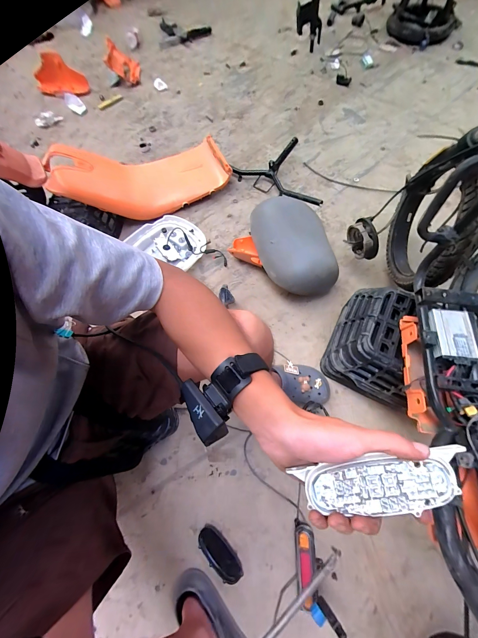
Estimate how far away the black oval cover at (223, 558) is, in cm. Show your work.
Endpoints: (201, 529), (239, 580)
Physical size ≈ 15.9 cm
Size in the image = √((239 − 201)² + (580 − 529)²) = 64 px
Focal length ≈ 250 px
Depth = focal length × physical size ÷ size in the image = 250 × 15.9 ÷ 64 = 62.1 cm
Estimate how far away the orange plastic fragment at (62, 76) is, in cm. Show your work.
Endpoints: (34, 77), (85, 77)
Physical size ≈ 25.2 cm
Size in the image = 85 − 34 = 51 px
Depth = focal length × physical size ÷ size in the image = 250 × 25.2 ÷ 51 = 123.5 cm
